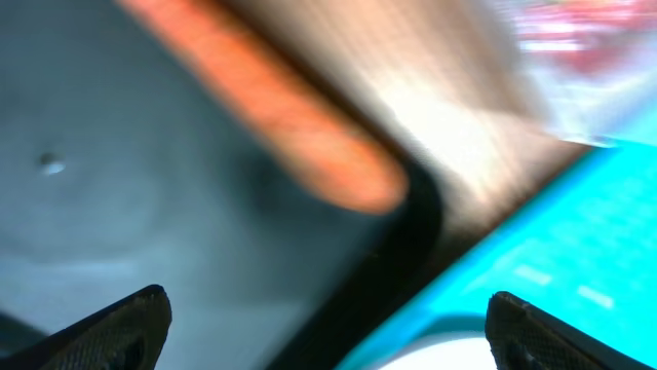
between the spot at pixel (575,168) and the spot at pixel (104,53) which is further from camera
spot at pixel (575,168)

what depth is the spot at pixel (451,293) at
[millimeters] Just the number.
161

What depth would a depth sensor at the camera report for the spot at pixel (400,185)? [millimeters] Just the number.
151

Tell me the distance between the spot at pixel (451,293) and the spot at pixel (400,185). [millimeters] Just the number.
59

